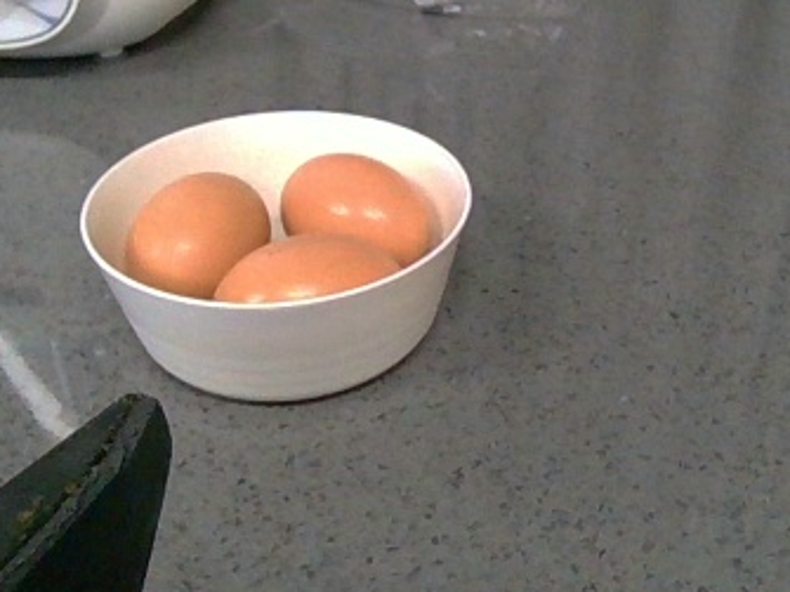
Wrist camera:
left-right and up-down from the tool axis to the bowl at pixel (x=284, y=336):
left by 55 mm, down by 83 mm
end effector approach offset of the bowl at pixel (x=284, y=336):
124 mm
